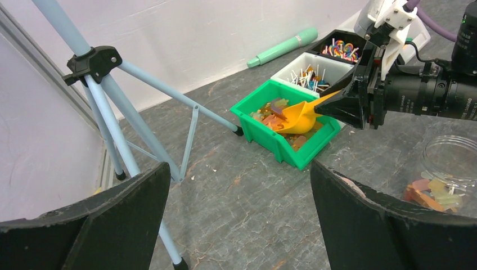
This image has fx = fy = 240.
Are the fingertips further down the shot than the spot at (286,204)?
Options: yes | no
no
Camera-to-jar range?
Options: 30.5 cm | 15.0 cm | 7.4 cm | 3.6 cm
30.5 cm
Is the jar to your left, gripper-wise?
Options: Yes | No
No
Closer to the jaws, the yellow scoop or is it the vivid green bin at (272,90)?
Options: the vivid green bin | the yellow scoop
the yellow scoop
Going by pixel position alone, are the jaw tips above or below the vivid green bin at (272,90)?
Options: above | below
below
